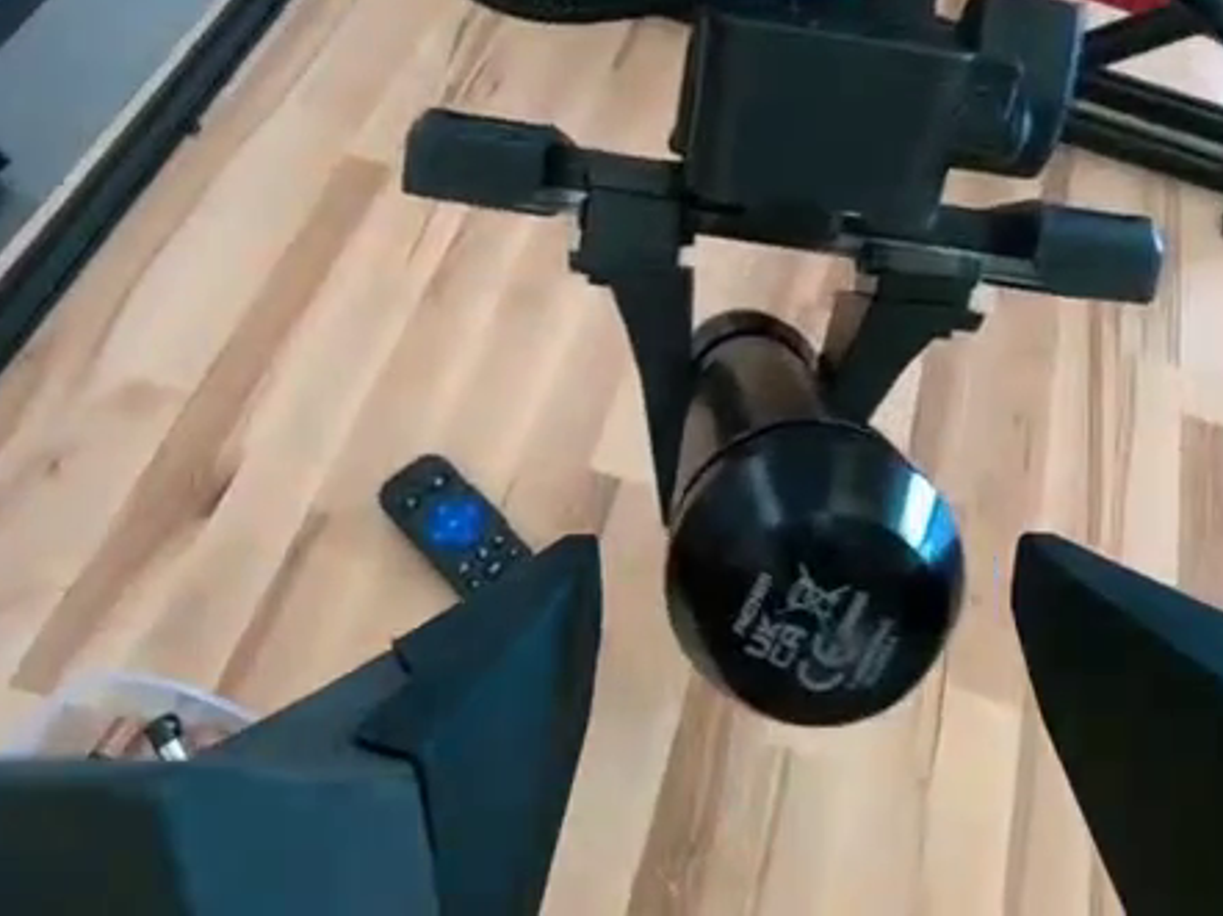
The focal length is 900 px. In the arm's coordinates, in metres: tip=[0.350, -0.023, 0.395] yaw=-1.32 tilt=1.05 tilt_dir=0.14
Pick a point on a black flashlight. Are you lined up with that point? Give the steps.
Black flashlight: pixel (798, 543)
Spot straight below the gripper: (783, 645)
Error right in the picture ≈ 0.001 m
Error up in the picture ≈ 0.010 m
Picture right, in the arm's axes = (cos(yaw), sin(yaw)) = (cos(-1.32), sin(-1.32)) = (0.248, -0.969)
Picture up, in the arm's axes = (-sin(yaw), cos(yaw)) = (0.969, 0.248)
Move = error right · picture right + error up · picture up = 0.001 · (0.248, -0.969) + 0.010 · (0.969, 0.248) = (0.010, 0.002) m
New position = tip + move = (0.350, -0.023) + (0.010, 0.002) = (0.360, -0.021) m
Distance to move = √(0.010² + 0.002²) = 0.010 m
Lined up (within 0.02 m)? 0.010 < 0.02, so yes
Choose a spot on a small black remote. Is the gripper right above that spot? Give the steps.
Small black remote: pixel (452, 521)
Spot straight below the gripper: (783, 645)
Error right in the picture ≈ -0.099 m
Error up in the picture ≈ 0.200 m
Picture right, in the arm's axes = (cos(yaw), sin(yaw)) = (cos(-1.32), sin(-1.32)) = (0.248, -0.969)
Picture up, in the arm's axes = (-sin(yaw), cos(yaw)) = (0.969, 0.248)
Move = error right · picture right + error up · picture up = -0.099 · (0.248, -0.969) + 0.200 · (0.969, 0.248) = (0.169, 0.146) m
New position = tip + move = (0.350, -0.023) + (0.169, 0.146) = (0.519, 0.123) m
Distance to move = √(0.169² + 0.146²) = 0.223 m
Lined up (within 0.02 m)? 0.223 ≥ 0.02, so no
